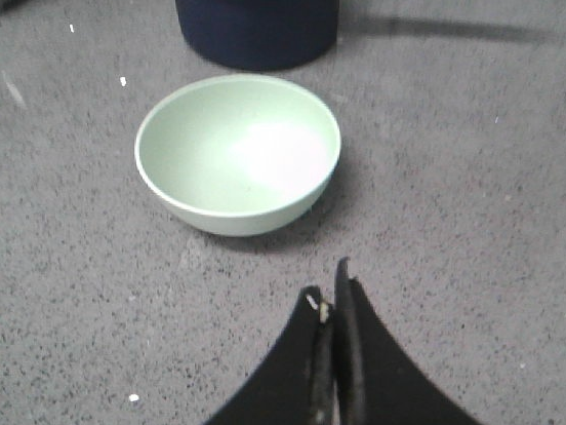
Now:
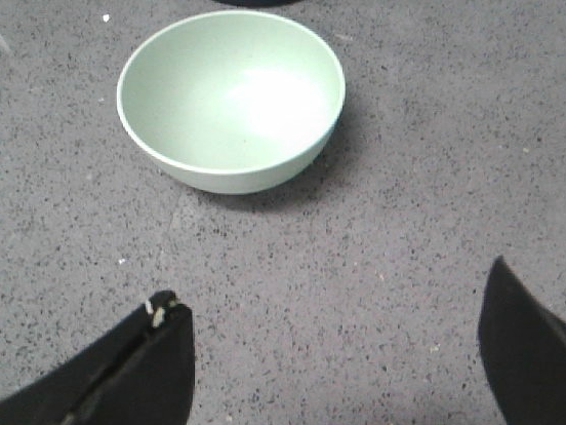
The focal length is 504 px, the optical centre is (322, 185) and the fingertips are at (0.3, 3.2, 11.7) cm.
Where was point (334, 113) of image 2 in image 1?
[331, 164]
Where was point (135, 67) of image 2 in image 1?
[152, 123]
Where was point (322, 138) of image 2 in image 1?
[320, 185]
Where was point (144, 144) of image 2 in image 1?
[158, 190]
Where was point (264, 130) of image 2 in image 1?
[266, 179]
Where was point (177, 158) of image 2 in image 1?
[188, 203]
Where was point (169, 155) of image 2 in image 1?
[181, 200]
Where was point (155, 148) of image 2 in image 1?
[168, 194]
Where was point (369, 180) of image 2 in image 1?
[363, 224]
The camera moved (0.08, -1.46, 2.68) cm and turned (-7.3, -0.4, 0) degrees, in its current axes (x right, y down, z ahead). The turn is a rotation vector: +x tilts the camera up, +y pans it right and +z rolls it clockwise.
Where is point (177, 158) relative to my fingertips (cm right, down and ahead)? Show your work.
In image 1: (188, 203)
Lens distortion: small
With the camera's turn undone = (188, 203) rotated by (7.3, 0.4, 0) degrees = (191, 139)
Disparity in y = 139 - 158 = -19 px
Pixels from centre = 139 - 185 = -46 px
Depth = (focal length · move down - pixels from centre · move ahead) / disparity = (504 · (-1.46) - (-46) · 2.68) / (-19) = (-735.84 - (-123.28)) / (-19) = -612.56 / (-19) = 32.2 cm
Right of the camera = (x - centre x) · depth / focal length = (177 - 322) · 32.2 / 504 = -9.3 cm
Down from the camera = (y - centre y) · depth / focal length = (158 - 185) · 32.2 / 504 = -1.7 cm
From the fingertips = (right, down, depth) - fingertips = (-9.3, -1.7, 32.2) - (0.3, 3.2, 11.7) = (-9.6, -4.9, 20.5) cm
Between the fingers? no
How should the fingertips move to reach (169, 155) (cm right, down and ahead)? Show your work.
In image 1: (181, 200)
Lens distortion: small
With the camera's turn undone = (181, 200) rotated by (7.3, 0.4, 0) degrees = (184, 136)
Disparity in y = 136 - 155 = -19 px
Pixels from centre = 136 - 185 = -49 px
Depth = (focal length · move down - pixels from centre · move ahead) / disparity = (504 · (-1.46) - (-49) · 2.68) / (-19) = (-735.84 - (-131.32)) / (-19) = -604.52 / (-19) = 31.8 cm
Right of the camera = (x - centre x) · depth / focal length = (169 - 322) · 31.8 / 504 = -9.7 cm
Down from the camera = (y - centre y) · depth / focal length = (155 - 185) · 31.8 / 504 = -1.9 cm
From the fingertips = (right, down, depth) - fingertips = (-9.7, -1.9, 31.8) - (0.3, 3.2, 11.7) = (-10.0, -5.1, 20.1) cm
Between the fingers? no
